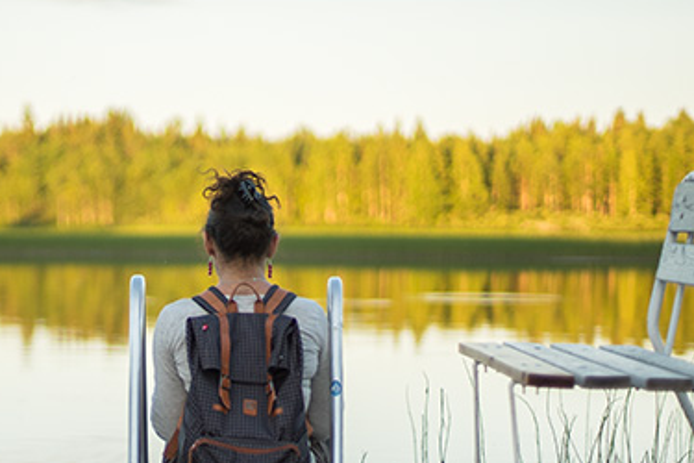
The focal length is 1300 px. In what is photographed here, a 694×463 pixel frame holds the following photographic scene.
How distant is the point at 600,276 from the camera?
111 ft

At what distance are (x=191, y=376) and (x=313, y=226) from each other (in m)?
57.0

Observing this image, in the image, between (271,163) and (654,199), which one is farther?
(271,163)

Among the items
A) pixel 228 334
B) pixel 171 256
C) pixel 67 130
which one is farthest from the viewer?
pixel 67 130

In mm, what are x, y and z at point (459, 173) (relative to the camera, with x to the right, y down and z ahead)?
(5051, -2604, 60088)

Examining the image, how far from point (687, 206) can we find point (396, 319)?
47.3 feet

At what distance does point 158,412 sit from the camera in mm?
3889

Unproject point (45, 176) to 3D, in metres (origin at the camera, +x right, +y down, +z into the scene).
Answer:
(-15.39, -2.84, 65.41)

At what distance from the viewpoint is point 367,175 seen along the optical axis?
61.5 meters

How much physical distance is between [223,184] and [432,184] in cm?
5621

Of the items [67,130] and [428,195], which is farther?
[67,130]

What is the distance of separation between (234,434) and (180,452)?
0.25m

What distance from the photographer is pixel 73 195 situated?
64.0 metres

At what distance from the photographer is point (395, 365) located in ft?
43.7

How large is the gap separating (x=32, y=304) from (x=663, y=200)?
34.1m

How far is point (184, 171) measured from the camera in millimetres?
64487

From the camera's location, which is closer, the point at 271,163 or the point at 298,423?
the point at 298,423

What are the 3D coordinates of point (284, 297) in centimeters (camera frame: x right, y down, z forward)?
(-19, 19, 384)

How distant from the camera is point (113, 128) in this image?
2814 inches

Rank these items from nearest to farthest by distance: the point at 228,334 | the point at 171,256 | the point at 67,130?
1. the point at 228,334
2. the point at 171,256
3. the point at 67,130

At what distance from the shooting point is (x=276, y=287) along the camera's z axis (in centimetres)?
394

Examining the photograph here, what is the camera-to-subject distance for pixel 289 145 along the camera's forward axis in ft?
216

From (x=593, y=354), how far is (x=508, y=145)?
5563cm
